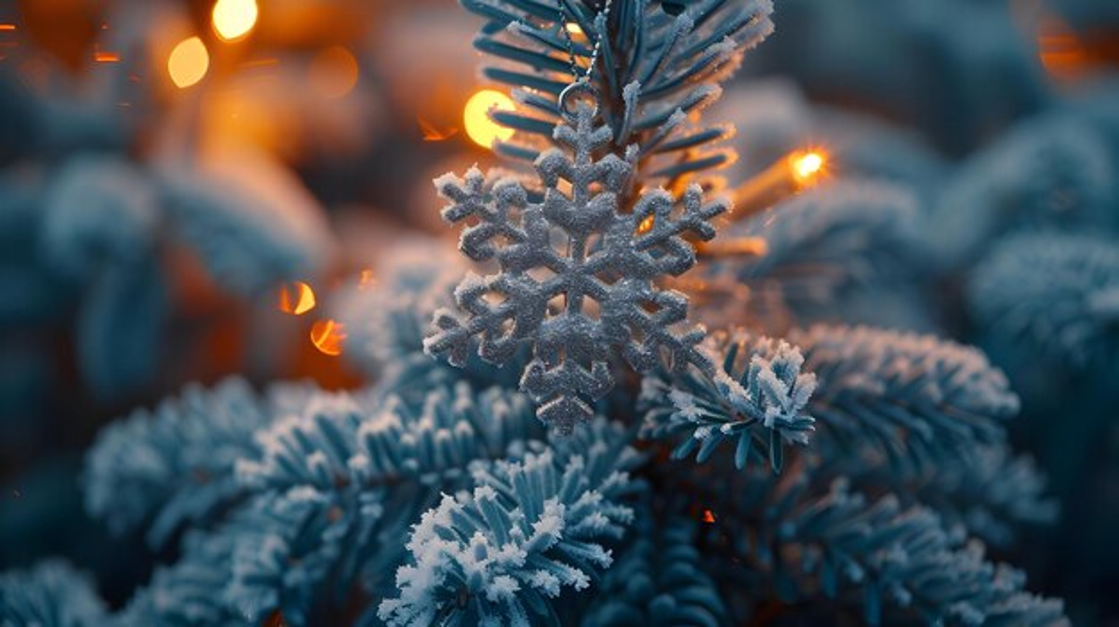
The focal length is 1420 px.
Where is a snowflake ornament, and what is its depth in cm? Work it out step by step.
Position in the image: (574, 270)
Endpoints: (538, 417), (588, 88)
Size in the image = sqrt((588 - 538)^2 + (417 - 88)^2) = 333 px
Physical size ≈ 9.1 cm
Depth = focal length * physical size / size in the image = 1420 * 9.1 / 333 = 38.8 cm
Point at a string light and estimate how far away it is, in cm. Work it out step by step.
Position in the image: (780, 183)
Endpoints: (735, 208), (826, 154)
Size in the image = sqrt((826 - 735)^2 + (208 - 154)^2) = 106 px
Physical size ≈ 3.5 cm
Depth = focal length * physical size / size in the image = 1420 * 3.5 / 106 = 46.9 cm
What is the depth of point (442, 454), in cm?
41.3
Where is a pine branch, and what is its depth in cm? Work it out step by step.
Position in the image: (733, 401)
Endpoints: (646, 417), (814, 388)
Size in the image = sqrt((814 - 646)^2 + (417 - 388)^2) = 170 px
Physical size ≈ 4.6 cm
Depth = focal length * physical size / size in the image = 1420 * 4.6 / 170 = 38.4 cm
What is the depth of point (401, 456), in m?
0.413
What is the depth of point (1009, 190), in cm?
64.3
